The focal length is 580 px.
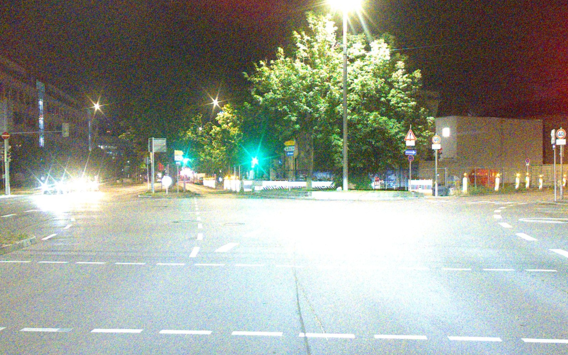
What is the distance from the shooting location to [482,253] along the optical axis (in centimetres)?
1122

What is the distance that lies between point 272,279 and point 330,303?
1705mm

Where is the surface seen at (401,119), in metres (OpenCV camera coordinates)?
(9.07, -4.31, 44.68)

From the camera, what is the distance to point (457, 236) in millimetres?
14210

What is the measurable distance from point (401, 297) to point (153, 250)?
20.4 feet

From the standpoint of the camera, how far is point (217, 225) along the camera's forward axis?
17572 mm

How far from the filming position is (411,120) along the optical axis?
43.9 metres

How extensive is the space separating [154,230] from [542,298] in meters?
11.4

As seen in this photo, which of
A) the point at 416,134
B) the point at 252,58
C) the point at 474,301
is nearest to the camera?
the point at 474,301

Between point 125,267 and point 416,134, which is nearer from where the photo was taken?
point 125,267

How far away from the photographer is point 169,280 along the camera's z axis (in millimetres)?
8571

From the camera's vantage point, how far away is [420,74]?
45147 mm

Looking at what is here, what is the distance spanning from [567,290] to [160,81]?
182 ft

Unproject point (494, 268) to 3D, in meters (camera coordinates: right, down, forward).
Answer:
(3.50, 1.44, 9.59)

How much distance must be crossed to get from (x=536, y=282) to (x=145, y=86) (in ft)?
184

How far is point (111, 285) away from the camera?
8068 millimetres

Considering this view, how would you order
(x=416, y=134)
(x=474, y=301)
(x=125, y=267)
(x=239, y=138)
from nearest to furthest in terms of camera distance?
(x=474, y=301), (x=125, y=267), (x=416, y=134), (x=239, y=138)

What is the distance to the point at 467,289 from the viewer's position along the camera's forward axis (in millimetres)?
7898

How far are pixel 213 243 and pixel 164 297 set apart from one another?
19.4 feet

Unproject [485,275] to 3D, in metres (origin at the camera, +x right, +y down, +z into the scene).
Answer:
(3.13, 1.46, 8.95)

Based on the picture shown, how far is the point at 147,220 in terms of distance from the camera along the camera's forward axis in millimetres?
20215

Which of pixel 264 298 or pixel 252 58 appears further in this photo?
pixel 252 58

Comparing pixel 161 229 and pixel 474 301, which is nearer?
pixel 474 301
